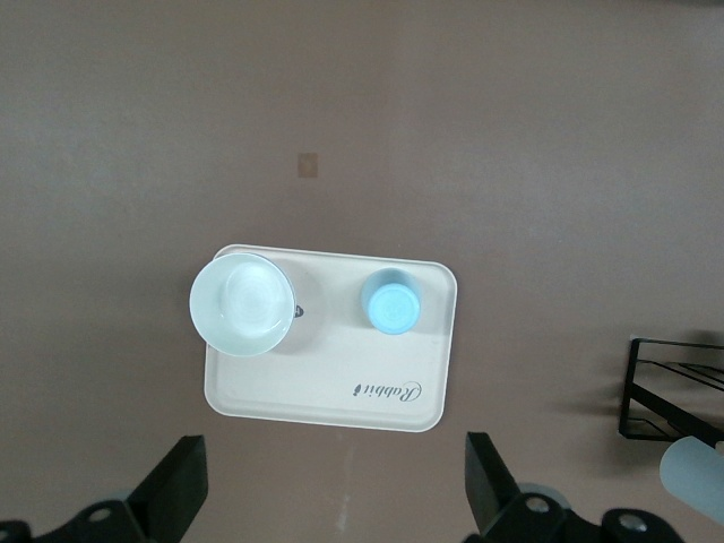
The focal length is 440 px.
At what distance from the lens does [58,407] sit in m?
0.57

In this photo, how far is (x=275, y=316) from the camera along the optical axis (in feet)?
1.75

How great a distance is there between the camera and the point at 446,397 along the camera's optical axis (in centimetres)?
56.6

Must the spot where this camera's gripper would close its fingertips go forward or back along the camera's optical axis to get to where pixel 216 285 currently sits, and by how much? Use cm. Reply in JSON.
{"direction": "forward", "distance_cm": 35.0}

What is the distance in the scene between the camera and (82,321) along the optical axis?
55.6 centimetres

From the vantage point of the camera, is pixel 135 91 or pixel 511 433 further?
pixel 511 433

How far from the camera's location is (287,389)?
56.3cm

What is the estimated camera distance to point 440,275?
1.792ft

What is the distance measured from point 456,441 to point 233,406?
29.4cm

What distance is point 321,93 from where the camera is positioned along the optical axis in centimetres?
52.6

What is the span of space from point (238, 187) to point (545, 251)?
390 mm

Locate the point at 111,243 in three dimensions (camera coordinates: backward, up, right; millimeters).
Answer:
(-546, 41, -318)

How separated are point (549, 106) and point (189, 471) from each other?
21.56 inches

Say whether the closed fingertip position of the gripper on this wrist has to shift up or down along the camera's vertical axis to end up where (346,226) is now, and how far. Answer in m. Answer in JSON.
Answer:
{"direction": "up", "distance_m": 0.123}

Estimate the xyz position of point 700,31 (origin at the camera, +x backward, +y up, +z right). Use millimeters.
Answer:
(-517, 290, 397)

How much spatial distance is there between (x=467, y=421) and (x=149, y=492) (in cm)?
51.0

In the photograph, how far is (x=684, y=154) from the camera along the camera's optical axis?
53.3 cm

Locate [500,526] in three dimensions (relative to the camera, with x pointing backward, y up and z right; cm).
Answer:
(-9.7, -5.6, 3.0)

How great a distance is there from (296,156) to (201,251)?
0.17 metres

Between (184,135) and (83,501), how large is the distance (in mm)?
502

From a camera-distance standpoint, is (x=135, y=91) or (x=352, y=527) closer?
(x=135, y=91)

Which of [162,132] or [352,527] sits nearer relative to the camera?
[162,132]

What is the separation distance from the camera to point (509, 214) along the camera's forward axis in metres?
0.54

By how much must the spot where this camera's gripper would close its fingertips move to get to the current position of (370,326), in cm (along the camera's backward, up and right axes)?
(-39.0, -0.1, 1.7)

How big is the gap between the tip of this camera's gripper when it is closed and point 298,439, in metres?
0.44
